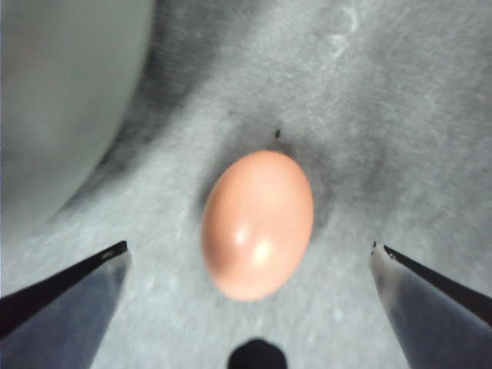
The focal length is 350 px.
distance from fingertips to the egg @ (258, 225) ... 1.1 cm
